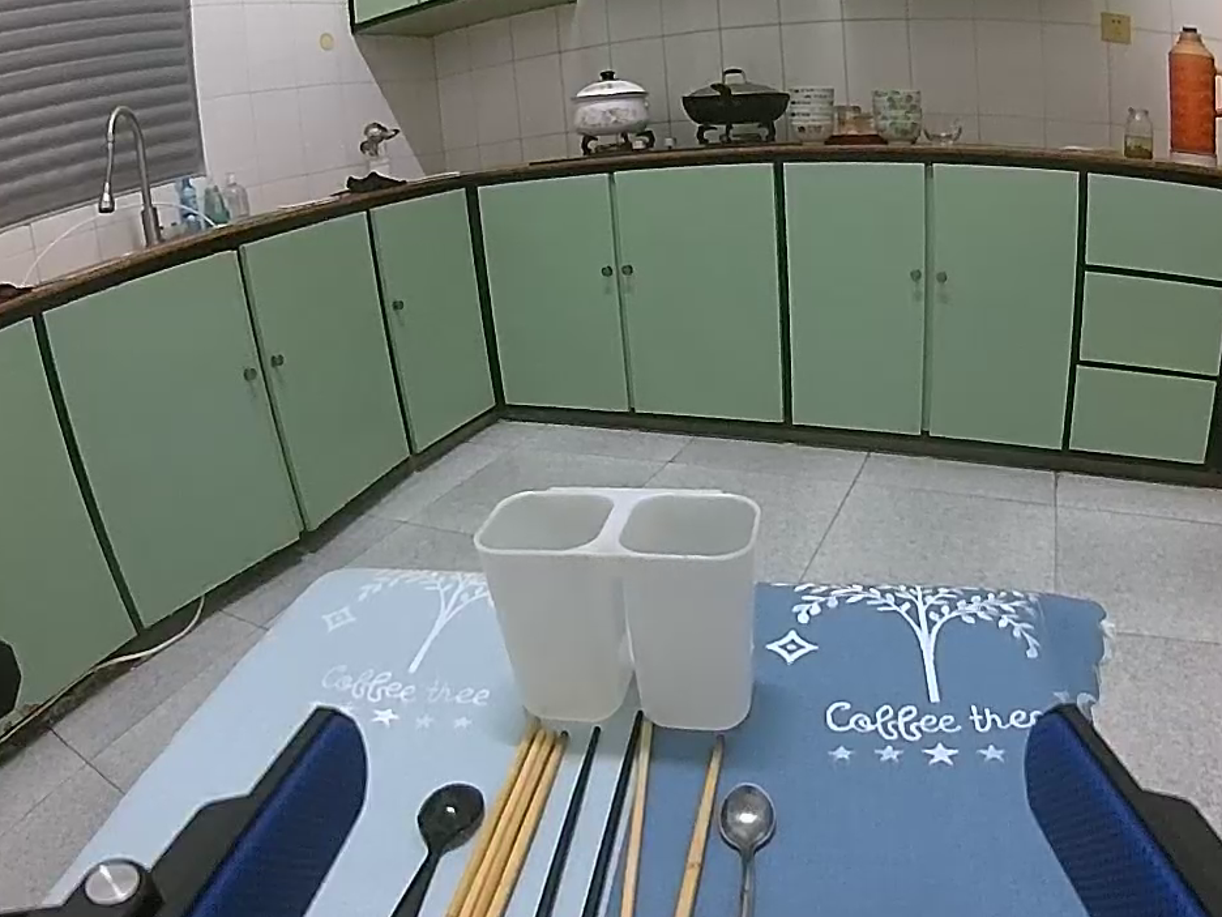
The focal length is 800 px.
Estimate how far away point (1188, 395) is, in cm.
165.0
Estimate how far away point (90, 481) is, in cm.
122.7
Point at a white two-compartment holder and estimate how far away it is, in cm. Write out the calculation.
Position in the image: (611, 585)
Endpoints: (494, 602), (752, 613)
Apparent size = √((752 - 494)² + (613 - 602)²) = 258 px
Physical size ≈ 14.2 cm
Depth = focal length × physical size / apparent size = 800 × 14.2 / 258 = 44.0 cm
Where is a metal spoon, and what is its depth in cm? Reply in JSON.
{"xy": [748, 815], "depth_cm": 38.5}
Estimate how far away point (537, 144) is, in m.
2.605
